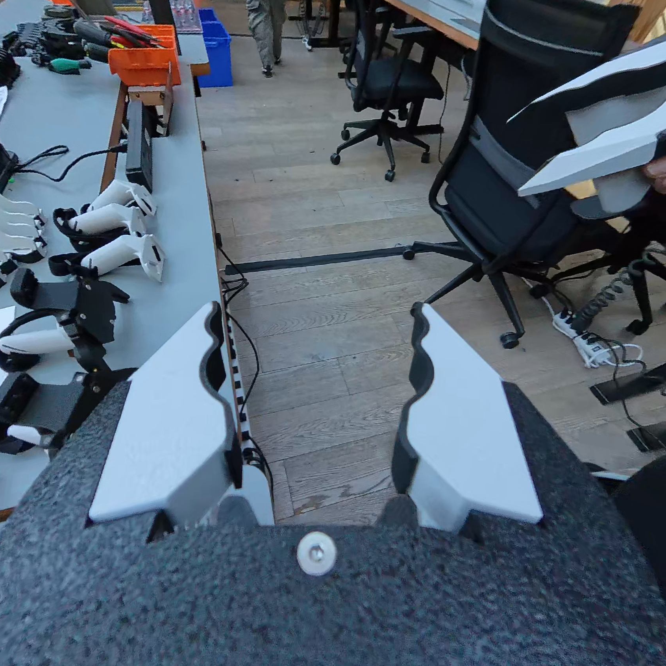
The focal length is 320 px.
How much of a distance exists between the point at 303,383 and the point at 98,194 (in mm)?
847

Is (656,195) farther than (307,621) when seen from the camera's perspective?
Yes

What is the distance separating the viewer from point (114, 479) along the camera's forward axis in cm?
6.2

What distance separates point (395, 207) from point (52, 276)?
1.838 meters

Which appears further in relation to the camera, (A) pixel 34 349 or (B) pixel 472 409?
(A) pixel 34 349

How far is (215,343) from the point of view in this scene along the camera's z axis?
102mm

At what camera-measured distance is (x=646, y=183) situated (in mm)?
215

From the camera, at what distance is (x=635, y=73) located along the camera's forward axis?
222 millimetres

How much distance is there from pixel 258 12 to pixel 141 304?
3.677 m

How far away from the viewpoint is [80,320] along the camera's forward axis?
295 millimetres

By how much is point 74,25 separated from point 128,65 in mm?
130

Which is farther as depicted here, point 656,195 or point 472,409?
point 656,195

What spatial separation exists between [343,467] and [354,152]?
2.157 m

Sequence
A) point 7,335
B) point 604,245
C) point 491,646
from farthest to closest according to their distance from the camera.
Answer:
1. point 604,245
2. point 7,335
3. point 491,646

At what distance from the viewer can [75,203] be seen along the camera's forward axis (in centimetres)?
51.5

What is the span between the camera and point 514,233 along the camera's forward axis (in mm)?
1020

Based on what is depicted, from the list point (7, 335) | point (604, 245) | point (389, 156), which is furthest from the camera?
point (389, 156)

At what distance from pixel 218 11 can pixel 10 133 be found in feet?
19.064

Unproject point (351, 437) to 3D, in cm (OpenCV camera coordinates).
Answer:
(6.0, 36.4, 109.7)

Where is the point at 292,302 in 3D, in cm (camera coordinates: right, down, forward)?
(-19.1, -13.9, 143.4)

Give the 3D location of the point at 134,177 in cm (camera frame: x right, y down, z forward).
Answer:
(-33.4, -26.0, 51.7)

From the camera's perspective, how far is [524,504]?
0.062 metres

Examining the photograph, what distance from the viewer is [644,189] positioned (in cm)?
21.8
